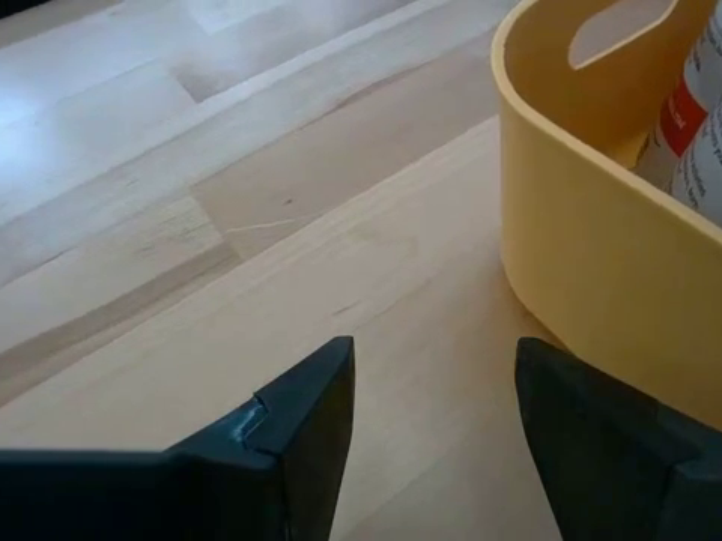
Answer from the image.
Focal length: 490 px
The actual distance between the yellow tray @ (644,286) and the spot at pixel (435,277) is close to 8.2 cm.
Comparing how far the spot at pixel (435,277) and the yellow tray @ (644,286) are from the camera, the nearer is the yellow tray @ (644,286).
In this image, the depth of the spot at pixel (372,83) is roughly 22.8 cm.
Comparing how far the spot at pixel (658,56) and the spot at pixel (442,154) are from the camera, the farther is the spot at pixel (442,154).
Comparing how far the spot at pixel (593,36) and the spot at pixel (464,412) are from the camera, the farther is the spot at pixel (593,36).
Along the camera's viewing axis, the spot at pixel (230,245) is 18.4 cm out.
